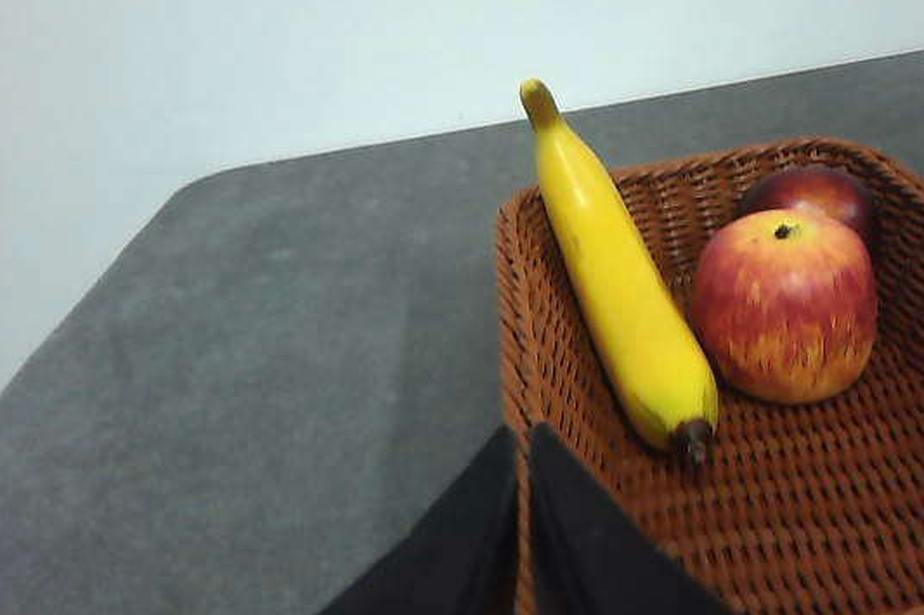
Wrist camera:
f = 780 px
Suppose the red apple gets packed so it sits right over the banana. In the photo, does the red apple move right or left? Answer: Left.
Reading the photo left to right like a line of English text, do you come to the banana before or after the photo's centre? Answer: After.
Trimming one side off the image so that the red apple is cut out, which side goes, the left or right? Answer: Right.
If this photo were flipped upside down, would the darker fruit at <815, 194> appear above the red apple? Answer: No.
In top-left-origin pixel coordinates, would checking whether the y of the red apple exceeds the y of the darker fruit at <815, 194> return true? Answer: Yes.
